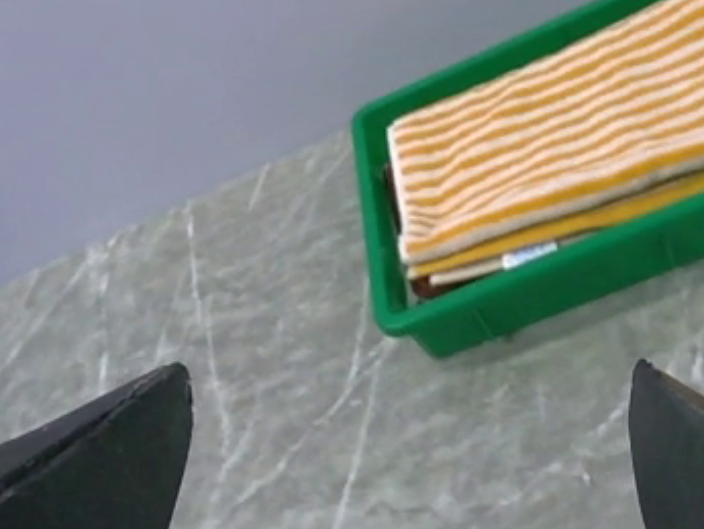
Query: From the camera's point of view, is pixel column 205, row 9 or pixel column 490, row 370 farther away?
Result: In terms of distance to the camera, between pixel column 490, row 370 and pixel column 205, row 9 the larger belongs to pixel column 205, row 9.
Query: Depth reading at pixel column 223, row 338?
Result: The camera is separated from pixel column 223, row 338 by 66.8cm.
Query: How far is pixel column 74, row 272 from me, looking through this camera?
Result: The photo places pixel column 74, row 272 at a depth of 84.3cm.
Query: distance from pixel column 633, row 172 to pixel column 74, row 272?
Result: distance from pixel column 633, row 172 to pixel column 74, row 272 is roughly 58.3cm
